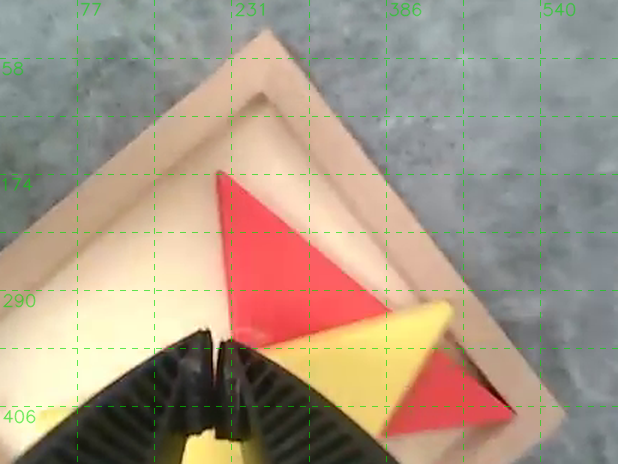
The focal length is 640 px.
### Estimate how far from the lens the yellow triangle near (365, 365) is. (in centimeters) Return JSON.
{"result_cm": 14.8}

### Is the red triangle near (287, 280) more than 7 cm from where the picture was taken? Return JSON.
{"result": true}

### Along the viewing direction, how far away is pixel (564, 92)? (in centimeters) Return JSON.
{"result_cm": 17.1}

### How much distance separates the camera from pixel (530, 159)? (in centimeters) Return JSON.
{"result_cm": 17.1}

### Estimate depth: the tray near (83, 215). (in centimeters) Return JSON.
{"result_cm": 14.0}

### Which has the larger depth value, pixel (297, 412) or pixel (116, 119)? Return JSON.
{"result": "pixel (116, 119)"}

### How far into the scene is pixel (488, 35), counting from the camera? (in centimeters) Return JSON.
{"result_cm": 16.5}

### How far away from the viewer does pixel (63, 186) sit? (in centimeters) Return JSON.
{"result_cm": 14.7}

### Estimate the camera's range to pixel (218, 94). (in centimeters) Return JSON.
{"result_cm": 14.3}

